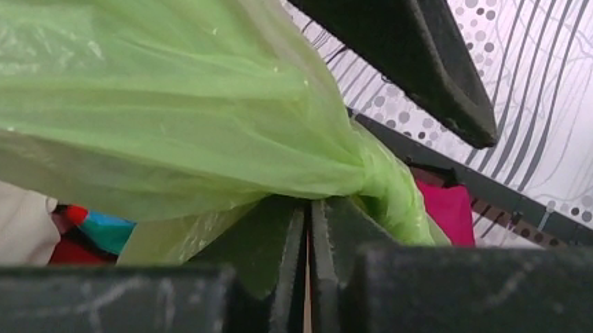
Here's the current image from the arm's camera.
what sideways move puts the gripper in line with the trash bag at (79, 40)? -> Left 3.5 centimetres
